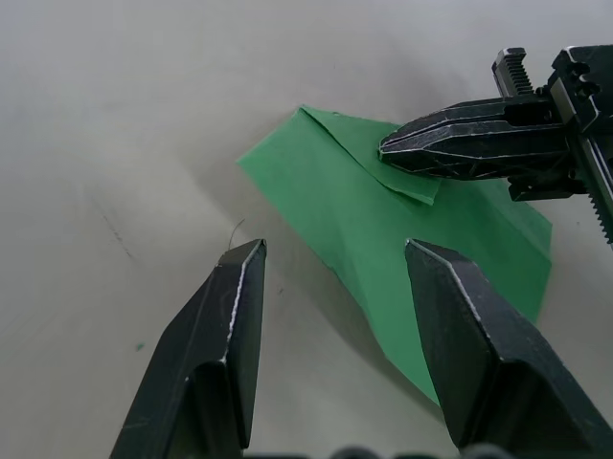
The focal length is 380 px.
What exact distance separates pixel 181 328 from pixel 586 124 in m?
0.160

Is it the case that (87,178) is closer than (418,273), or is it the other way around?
(418,273)

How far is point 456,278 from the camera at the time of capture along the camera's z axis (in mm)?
72

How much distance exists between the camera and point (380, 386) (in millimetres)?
144

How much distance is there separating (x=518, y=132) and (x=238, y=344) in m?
0.145

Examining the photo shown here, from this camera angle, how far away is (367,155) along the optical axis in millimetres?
168

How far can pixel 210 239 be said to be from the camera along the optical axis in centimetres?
14.1

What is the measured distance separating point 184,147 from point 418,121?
0.098 meters

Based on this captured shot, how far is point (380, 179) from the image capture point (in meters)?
0.166

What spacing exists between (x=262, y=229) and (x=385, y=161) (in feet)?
0.207

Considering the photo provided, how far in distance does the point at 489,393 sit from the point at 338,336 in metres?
0.087

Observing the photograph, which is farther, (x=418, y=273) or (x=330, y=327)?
(x=330, y=327)

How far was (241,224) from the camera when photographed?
0.484 feet

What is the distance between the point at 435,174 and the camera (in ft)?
0.542

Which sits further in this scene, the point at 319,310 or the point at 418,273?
the point at 319,310

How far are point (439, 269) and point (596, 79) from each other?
131 mm

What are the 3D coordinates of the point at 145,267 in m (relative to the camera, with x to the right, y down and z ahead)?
(-0.055, 0.013, 0.128)

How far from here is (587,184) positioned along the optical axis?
144mm

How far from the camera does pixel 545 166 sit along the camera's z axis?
0.520ft

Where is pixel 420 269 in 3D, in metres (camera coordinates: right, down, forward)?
(0.027, 0.010, 0.090)

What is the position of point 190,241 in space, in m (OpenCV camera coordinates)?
(-0.043, 0.005, 0.138)
